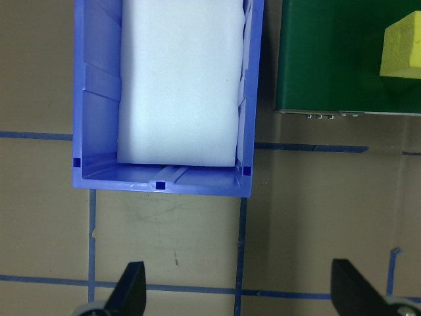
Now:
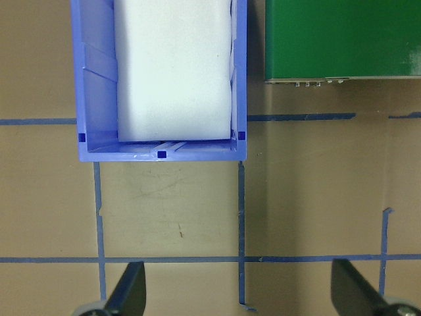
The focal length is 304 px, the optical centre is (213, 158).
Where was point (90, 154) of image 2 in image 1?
[84, 180]
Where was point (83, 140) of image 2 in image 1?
[78, 165]
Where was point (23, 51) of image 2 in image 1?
[25, 62]
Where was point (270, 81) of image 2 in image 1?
[280, 111]
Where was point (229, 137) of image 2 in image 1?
[233, 165]
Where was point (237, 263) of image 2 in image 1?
[233, 296]
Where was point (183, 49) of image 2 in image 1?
[191, 71]
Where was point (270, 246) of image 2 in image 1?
[270, 281]
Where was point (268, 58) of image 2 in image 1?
[280, 87]
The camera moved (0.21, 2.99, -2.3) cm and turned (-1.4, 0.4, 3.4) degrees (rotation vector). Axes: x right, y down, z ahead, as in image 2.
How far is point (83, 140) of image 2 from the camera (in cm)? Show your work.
Same point in image 1: (78, 165)
Lens distortion: small
Without the rotation = (78, 165) rotated by (1.4, -0.4, -3.4) degrees = (76, 166)
Disparity in y = 166 − 140 = 26 px
Pixels from centre = 166 − 158 = 8 px
Depth = (focal length × move down − pixels from centre × move ahead) ÷ disparity = (304 × 2.99 − 8 × (-2.3)) ÷ 26 = (908.96 − (-18.4)) ÷ 26 = 927.36 ÷ 26 = 35.7 cm
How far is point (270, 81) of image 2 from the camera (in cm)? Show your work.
Same point in image 1: (280, 111)
Lens distortion: small
Without the rotation = (280, 111) rotated by (1.4, -0.4, -3.4) degrees = (275, 100)
Disparity in y = 100 − 81 = 19 px
Pixels from centre = 100 − 158 = -58 px
Depth = (focal length × move down − pixels from centre × move ahead) ÷ disparity = (304 × 2.99 − (-58) × (-2.3)) ÷ 19 = (908.96 − 133.4) ÷ 19 = 775.56 ÷ 19 = 40.8 cm
